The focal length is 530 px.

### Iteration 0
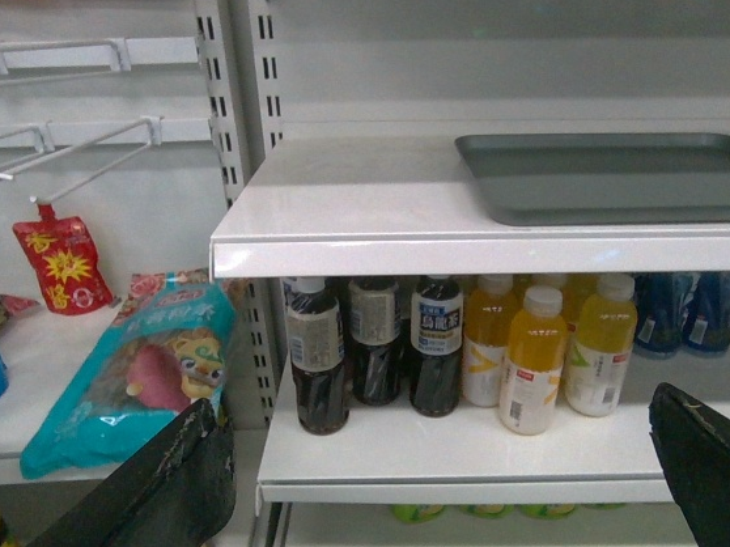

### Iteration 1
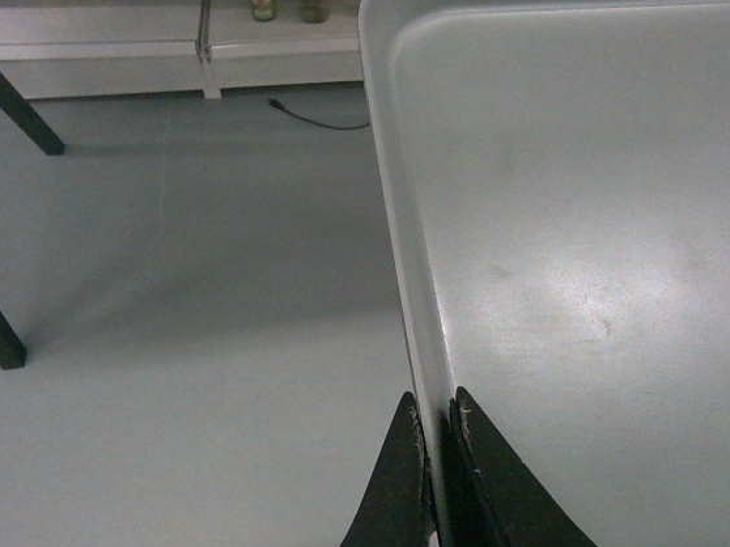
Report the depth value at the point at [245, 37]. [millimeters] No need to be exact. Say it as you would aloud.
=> one thousand two hundred ninety-nine millimetres
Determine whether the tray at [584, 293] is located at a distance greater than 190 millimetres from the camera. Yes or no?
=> no
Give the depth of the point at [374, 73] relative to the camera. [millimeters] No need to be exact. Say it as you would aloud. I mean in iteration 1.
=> one hundred thirty-eight millimetres
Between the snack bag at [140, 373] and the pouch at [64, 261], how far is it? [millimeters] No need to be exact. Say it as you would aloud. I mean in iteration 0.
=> two hundred eighty-nine millimetres
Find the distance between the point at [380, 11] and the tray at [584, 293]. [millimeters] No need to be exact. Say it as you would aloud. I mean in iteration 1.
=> ninety-one millimetres
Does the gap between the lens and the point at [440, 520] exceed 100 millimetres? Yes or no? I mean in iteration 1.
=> no
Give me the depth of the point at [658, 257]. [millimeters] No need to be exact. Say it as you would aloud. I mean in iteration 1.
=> one hundred seventeen millimetres
